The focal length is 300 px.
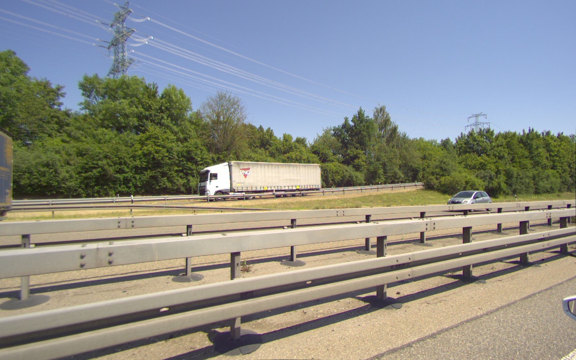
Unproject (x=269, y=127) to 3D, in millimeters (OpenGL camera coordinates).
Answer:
(-3793, 9401, -53329)

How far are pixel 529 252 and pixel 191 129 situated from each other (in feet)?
129

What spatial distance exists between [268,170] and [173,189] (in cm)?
1240

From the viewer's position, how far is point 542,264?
18.6 ft

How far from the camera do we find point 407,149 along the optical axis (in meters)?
72.0

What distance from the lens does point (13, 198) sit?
11247mm

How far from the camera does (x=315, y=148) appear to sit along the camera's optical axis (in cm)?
5956

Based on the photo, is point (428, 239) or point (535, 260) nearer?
point (535, 260)

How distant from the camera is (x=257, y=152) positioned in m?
46.3

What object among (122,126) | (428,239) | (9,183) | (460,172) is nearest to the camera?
(428,239)

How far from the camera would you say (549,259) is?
19.8 ft

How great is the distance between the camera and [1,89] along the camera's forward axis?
28328mm

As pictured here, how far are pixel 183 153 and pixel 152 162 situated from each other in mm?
3685

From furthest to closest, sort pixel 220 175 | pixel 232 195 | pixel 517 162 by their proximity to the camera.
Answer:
pixel 517 162
pixel 220 175
pixel 232 195

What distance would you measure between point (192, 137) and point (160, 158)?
4864 millimetres

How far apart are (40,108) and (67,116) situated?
352cm

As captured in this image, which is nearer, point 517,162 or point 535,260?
point 535,260

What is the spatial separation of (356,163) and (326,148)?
6.88 meters

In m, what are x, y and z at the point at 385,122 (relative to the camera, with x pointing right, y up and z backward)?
(22.72, 13.59, -70.43)

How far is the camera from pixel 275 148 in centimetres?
4847

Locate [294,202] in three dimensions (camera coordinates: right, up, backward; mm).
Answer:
(396, -2033, -30069)

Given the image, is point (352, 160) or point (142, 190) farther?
point (352, 160)

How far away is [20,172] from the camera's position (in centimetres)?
1129
